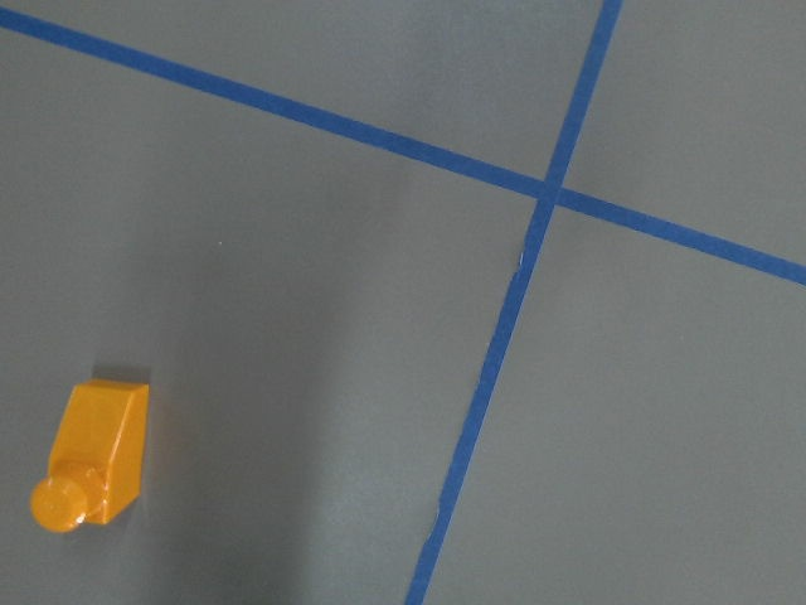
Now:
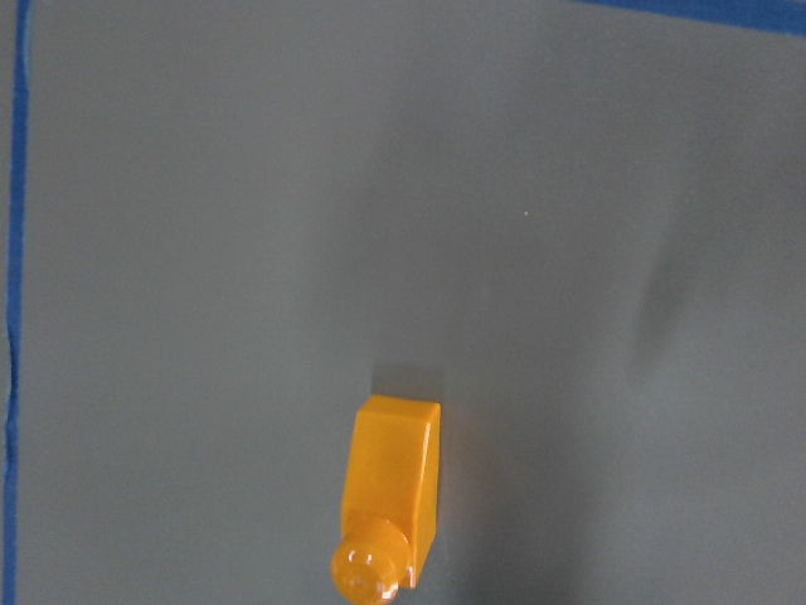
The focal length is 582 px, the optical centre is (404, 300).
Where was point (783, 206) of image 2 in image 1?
[379, 251]
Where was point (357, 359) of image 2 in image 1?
[83, 349]
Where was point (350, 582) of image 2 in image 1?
[45, 505]
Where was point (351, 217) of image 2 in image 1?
[88, 236]
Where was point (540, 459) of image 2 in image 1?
[225, 427]
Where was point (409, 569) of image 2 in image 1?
[103, 505]
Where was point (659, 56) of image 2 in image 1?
[307, 150]
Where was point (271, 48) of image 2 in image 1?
[35, 104]
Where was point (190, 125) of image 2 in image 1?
out of view
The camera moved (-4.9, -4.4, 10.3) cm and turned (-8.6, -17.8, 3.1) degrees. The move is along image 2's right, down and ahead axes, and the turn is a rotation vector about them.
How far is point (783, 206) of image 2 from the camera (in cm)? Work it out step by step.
In image 1: (379, 251)
Lens distortion: small
Without the rotation = (379, 251) rotated by (8.6, 17.8, -3.1) degrees = (560, 154)
Shift in x = 560 - 783 = -223 px
Pixels from centre = 560 - 404 = 156 px
Depth = (focal length * move right - pixels from centre * move ahead) / shift = (582 * (-4.9) - 156 * 10.3) / (-223) = (-2851.8 - 1606.8) / (-223) = -4458.6 / (-223) = 20.0 cm
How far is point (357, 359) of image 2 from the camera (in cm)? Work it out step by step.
In image 1: (83, 349)
Lens distortion: small
Without the rotation = (83, 349) rotated by (8.6, 17.8, -3.1) degrees = (291, 271)
Shift in y = 271 - 359 = -88 px
Pixels from centre = 271 - 300 = -29 px
Depth = (focal length * move down - pixels from centre * move ahead) / shift = (582 * (-4.4) - (-29) * 10.3) / (-88) = (-2560.8 - (-298.7)) / (-88) = -2262.1 / (-88) = 25.7 cm
